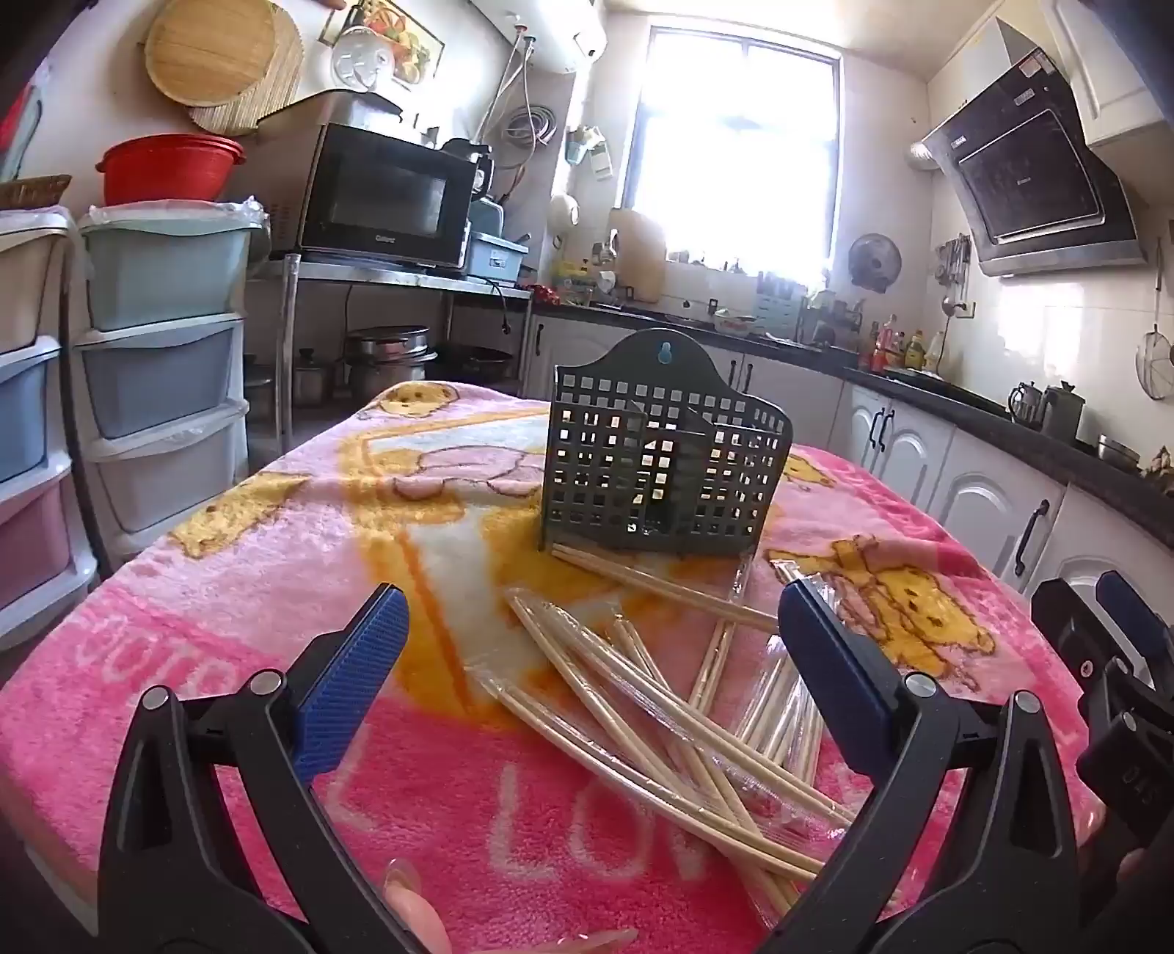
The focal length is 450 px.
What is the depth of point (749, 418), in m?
0.37
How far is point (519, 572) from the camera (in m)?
0.29
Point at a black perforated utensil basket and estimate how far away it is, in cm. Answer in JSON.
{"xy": [658, 455], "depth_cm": 31.3}
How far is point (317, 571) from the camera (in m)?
0.24
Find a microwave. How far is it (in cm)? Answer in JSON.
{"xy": [340, 183], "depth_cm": 63.0}
